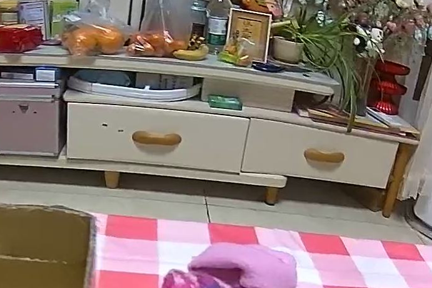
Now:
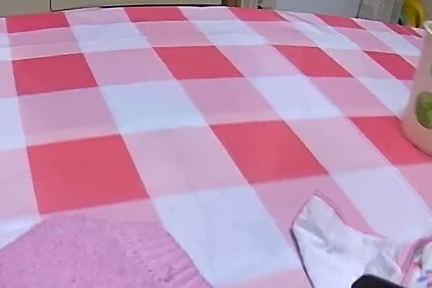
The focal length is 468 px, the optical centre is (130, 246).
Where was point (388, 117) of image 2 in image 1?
out of view
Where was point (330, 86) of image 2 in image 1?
out of view
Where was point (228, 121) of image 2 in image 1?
out of view
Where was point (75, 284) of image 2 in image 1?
out of view
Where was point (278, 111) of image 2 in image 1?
out of view
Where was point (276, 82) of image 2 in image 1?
out of view
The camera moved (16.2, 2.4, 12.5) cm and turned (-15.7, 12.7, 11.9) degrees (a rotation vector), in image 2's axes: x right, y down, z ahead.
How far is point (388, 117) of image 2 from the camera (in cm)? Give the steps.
Same point in image 1: out of view, so can't triangulate
Estimated depth ≈ 29.2 cm
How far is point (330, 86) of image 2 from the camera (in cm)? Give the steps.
Same point in image 1: out of view, so can't triangulate
Estimated depth ≈ 31.3 cm
